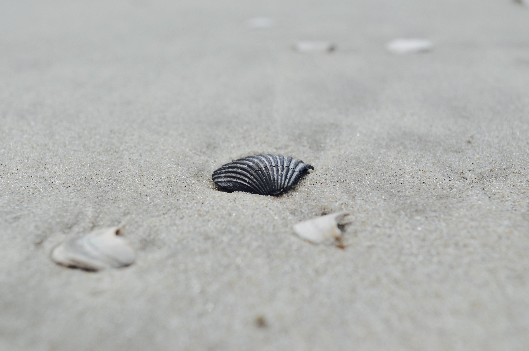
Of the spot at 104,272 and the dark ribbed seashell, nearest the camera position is the spot at 104,272.
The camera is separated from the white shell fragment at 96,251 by 13.4 centimetres.
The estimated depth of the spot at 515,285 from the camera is 12.5 centimetres.
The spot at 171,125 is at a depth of 20.6 centimetres.
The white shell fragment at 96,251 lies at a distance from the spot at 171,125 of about 8.6 centimetres.
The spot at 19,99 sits 22.2 centimetres from the camera.
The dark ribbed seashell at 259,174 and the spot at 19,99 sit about 13.7 centimetres from each other.
